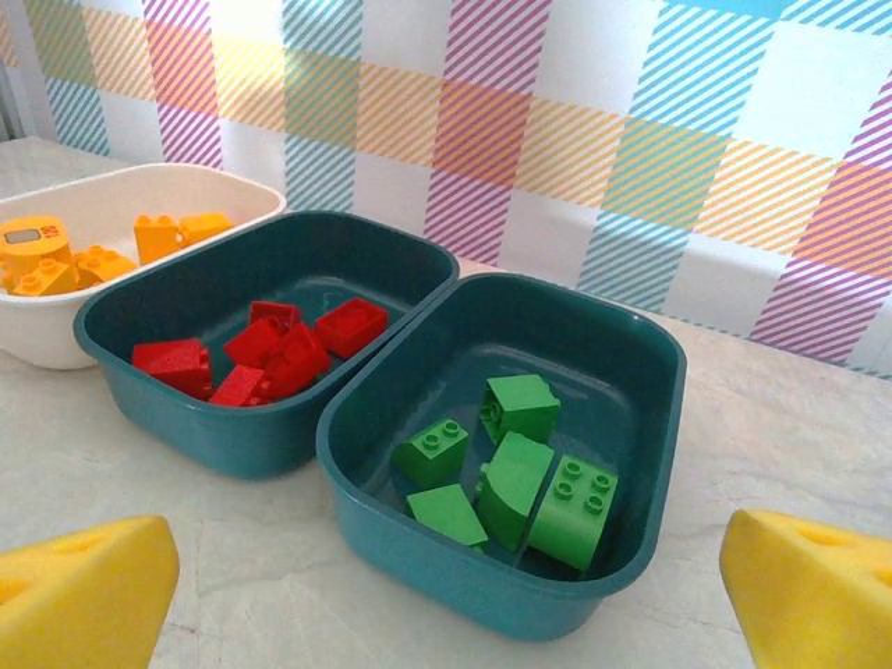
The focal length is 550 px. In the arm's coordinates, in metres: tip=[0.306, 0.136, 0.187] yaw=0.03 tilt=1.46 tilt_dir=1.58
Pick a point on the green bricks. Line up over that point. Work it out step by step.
Green bricks: at (516, 467)
Going straight down, the gripper lands: below the picture
Offset right in the picture ≈ 0.059 m
Offset up in the picture ≈ 0.154 m
Picture right, in the arm's axes = (cos(yaw), sin(yaw)) = (cos(0.03), sin(0.03)) = (1.000, 0.030)
Picture up, in the arm's axes = (-sin(yaw), cos(yaw)) = (-0.030, 1.000)
Move = offset right × picture right + offset up × picture up = 0.059 × (1.000, 0.030) + 0.154 × (-0.030, 1.000) = (0.054, 0.156) m
New position = tip + move = (0.306, 0.136) + (0.054, 0.156) = (0.360, 0.292) m
Length of the move = √(0.054² + 0.156²) = 0.165 m
Lined up before moving (within 0.02 m)? 0.165 ≥ 0.02, so no
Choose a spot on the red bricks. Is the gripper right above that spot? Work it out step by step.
Red bricks: at (272, 349)
Going straight down, the gripper lands: below the picture
Offset right in the picture ≈ -0.096 m
Offset up in the picture ≈ 0.243 m
Picture right, in the arm's axes = (cos(yaw), sin(yaw)) = (cos(0.03), sin(0.03)) = (1.000, 0.030)
Picture up, in the arm's axes = (-sin(yaw), cos(yaw)) = (-0.030, 1.000)
Move = offset right × picture right + offset up × picture up = -0.096 × (1.000, 0.030) + 0.243 × (-0.030, 1.000) = (-0.103, 0.240) m
New position = tip + move = (0.306, 0.136) + (-0.103, 0.240) = (0.203, 0.376) m
Length of the move = √((-0.103)² + 0.240²) = 0.261 m
Lined up (within 0.02 m)? 0.261 ≥ 0.02, so no
